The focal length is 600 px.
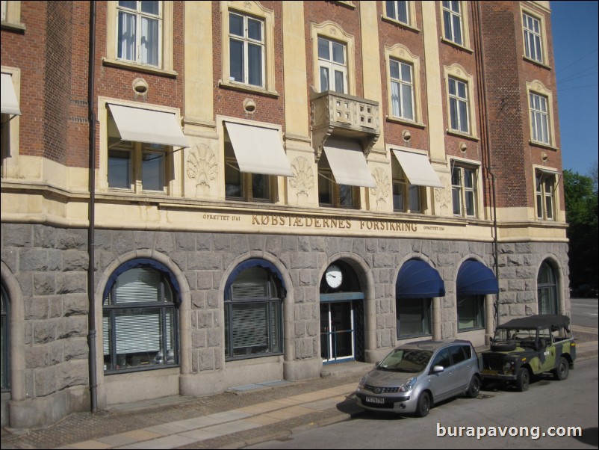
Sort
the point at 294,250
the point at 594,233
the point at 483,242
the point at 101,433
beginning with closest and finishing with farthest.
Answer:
the point at 101,433
the point at 294,250
the point at 483,242
the point at 594,233

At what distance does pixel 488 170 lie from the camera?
2697 centimetres

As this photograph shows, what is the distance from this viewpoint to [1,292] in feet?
42.6

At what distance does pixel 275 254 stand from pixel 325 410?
539 centimetres

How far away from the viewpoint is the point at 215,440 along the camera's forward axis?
12297mm

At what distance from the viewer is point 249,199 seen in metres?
18.2

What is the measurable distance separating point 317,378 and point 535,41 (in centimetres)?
2070

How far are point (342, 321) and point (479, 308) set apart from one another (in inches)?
319

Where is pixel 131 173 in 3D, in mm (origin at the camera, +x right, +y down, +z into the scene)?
(-4560, -1412, 16219)

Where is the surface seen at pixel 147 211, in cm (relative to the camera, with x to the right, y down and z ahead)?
(-407, -37, 1597)

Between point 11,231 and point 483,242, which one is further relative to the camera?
point 483,242

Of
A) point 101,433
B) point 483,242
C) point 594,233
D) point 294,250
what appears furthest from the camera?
point 594,233

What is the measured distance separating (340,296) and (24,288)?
34.5 feet

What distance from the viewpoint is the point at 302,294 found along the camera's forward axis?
19.0 metres

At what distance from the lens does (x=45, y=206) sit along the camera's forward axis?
13711 millimetres

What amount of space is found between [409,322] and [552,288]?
31.3 feet

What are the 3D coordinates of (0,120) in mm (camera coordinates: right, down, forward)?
(-6688, -2330, 13336)

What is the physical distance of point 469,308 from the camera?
2583 centimetres

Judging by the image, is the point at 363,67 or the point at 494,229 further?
the point at 494,229

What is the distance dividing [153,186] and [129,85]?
278 cm

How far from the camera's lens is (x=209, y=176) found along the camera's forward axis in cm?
1722

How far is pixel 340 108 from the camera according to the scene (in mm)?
19812
